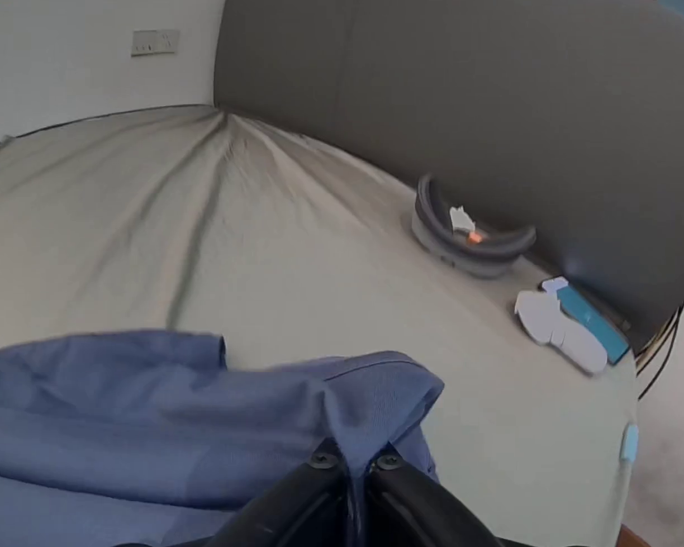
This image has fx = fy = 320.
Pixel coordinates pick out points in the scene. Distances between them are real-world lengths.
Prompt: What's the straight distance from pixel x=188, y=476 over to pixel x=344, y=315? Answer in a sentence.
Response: The vector from pixel x=188, y=476 to pixel x=344, y=315 has a length of 7.1 in.

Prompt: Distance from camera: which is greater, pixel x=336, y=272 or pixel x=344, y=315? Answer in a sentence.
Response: Out of pixel x=336, y=272 and pixel x=344, y=315, the one further from the camera is pixel x=336, y=272.

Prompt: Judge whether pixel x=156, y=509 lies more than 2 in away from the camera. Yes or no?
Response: yes

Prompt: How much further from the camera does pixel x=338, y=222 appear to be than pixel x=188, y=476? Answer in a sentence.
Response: The additional distance from the camera to pixel x=338, y=222, beyond pixel x=188, y=476, is 11.6 in.

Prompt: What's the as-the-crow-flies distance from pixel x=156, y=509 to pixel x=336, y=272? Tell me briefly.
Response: Straight-line distance, pixel x=156, y=509 to pixel x=336, y=272: 10.0 in.

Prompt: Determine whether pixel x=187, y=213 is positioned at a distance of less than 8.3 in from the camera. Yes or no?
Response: no

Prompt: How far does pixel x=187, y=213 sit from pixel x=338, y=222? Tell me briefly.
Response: The estimated distance from pixel x=187, y=213 to pixel x=338, y=222 is 7.6 in.

